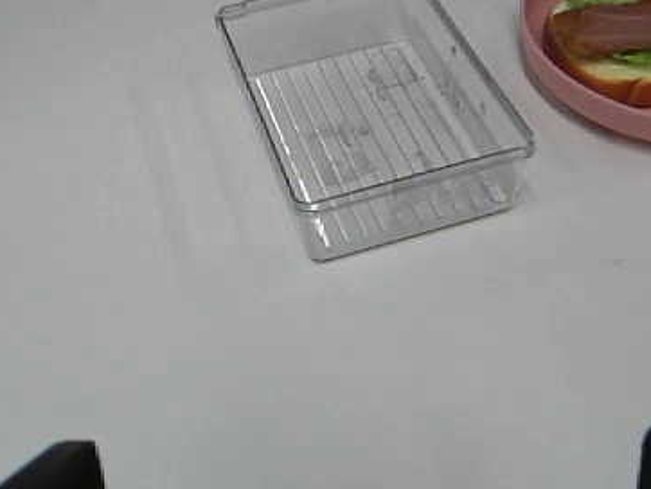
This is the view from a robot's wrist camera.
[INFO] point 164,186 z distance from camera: 52.4 cm
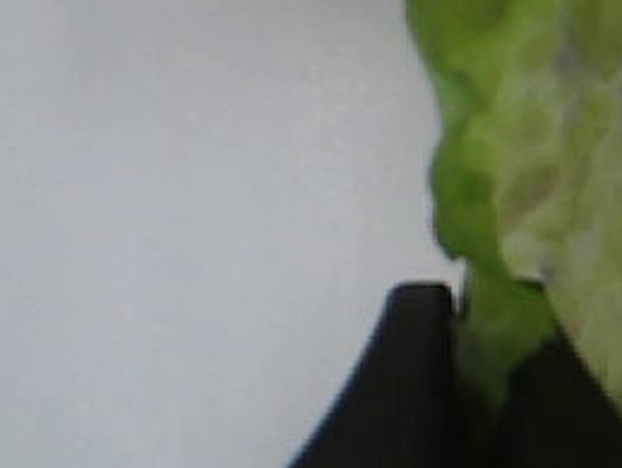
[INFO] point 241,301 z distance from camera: 21.0 cm
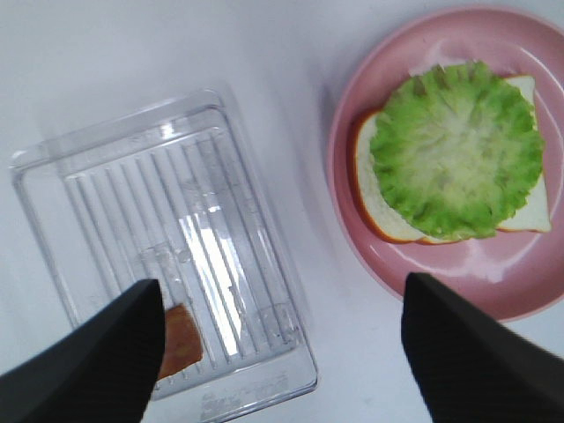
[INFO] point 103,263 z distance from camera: 31.1 cm
